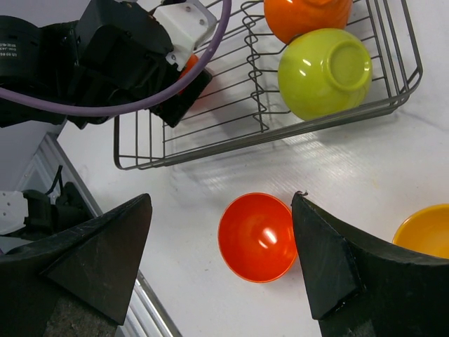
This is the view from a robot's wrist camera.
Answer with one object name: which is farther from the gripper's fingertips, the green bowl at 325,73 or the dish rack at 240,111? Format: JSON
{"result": "dish rack"}
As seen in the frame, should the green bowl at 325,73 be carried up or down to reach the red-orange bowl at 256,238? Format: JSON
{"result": "down"}
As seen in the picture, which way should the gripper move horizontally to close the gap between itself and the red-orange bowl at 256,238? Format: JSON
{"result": "right"}
